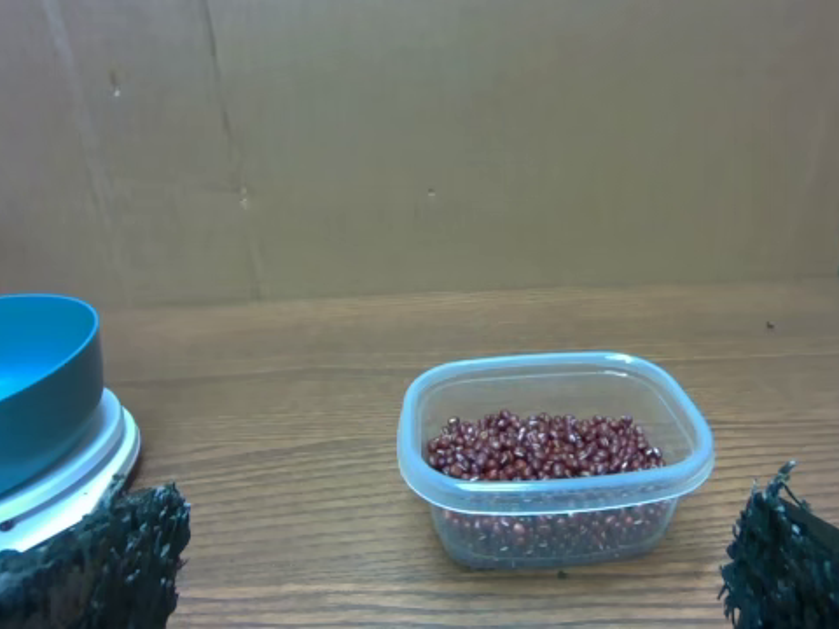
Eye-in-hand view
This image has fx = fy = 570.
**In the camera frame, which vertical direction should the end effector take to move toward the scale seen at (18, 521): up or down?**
Down

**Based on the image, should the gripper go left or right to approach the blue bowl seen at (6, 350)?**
Left

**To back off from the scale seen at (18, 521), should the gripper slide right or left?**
Right

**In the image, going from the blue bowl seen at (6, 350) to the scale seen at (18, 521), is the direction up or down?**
Down

